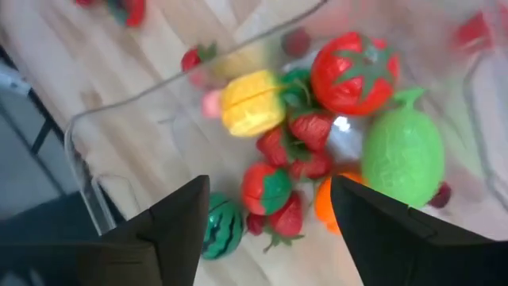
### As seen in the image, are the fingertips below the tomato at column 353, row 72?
Yep.

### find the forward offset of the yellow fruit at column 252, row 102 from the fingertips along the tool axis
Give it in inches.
Roughly 3.9 in.

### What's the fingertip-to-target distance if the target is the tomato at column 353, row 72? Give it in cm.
9.3 cm.

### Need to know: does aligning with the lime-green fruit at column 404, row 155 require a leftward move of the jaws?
Nope

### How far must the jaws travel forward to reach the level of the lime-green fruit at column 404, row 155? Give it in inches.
The lime-green fruit at column 404, row 155 is 2.0 in ahead.

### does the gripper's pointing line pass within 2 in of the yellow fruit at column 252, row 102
Yep

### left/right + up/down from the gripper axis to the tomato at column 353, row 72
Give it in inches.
The gripper should go 2.0 in to the right and 1.6 in up.

